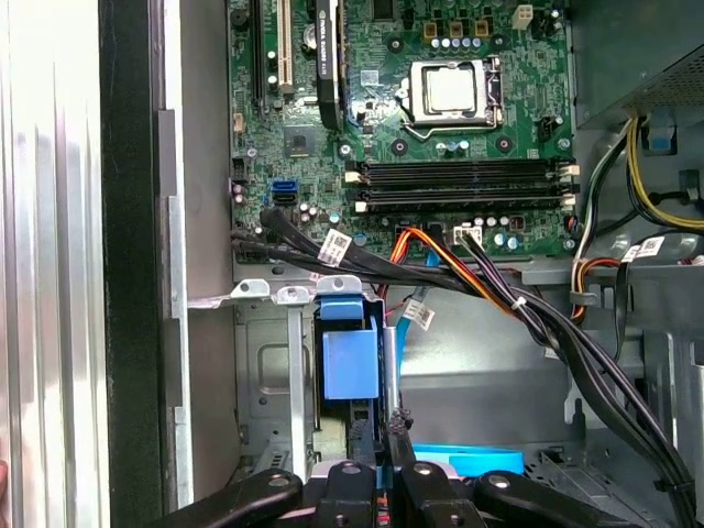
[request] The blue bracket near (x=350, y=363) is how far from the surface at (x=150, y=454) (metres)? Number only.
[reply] 0.077
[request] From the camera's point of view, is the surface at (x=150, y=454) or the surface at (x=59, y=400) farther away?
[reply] surface at (x=59, y=400)
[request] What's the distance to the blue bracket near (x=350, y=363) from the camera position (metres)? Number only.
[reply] 0.168
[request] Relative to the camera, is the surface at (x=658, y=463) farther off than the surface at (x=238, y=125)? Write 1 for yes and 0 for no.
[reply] 0
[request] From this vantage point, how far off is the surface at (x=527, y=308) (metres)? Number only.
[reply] 0.256
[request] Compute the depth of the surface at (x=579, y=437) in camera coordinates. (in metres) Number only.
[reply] 0.323
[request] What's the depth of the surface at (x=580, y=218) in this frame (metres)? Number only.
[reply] 0.314
